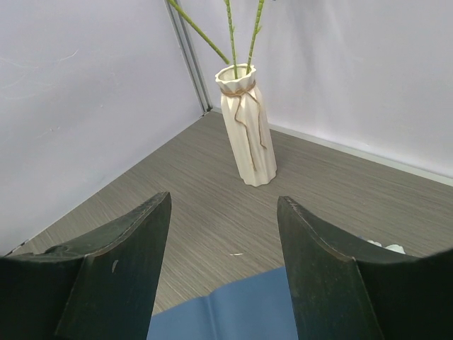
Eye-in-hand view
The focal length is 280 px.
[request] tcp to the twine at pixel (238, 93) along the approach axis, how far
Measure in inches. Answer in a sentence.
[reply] In the pointing direction, the distance still to close between the jaws and the twine at pixel (238, 93) is 12.1in.
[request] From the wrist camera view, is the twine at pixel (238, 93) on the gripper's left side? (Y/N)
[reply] N.
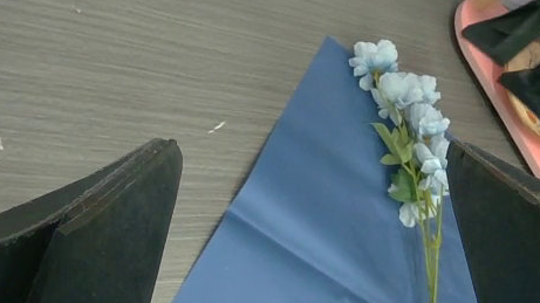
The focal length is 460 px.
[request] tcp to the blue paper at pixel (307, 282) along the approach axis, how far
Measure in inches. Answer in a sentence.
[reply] In the pointing direction, the distance still to close between the jaws and the blue paper at pixel (307, 282) is 2.7in.
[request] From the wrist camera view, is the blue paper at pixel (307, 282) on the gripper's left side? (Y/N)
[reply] Y.
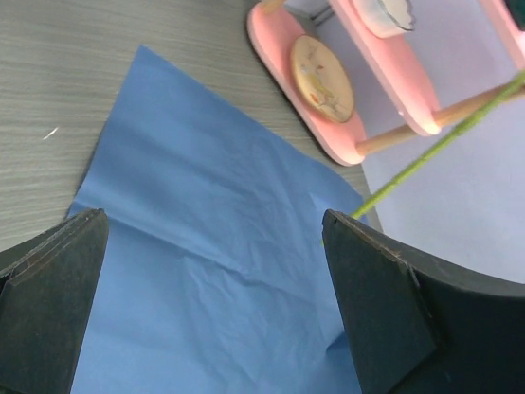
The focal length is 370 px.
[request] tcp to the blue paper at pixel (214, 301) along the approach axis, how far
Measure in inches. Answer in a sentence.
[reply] In the pointing direction, the distance still to close between the jaws and the blue paper at pixel (214, 301) is 3.9in.
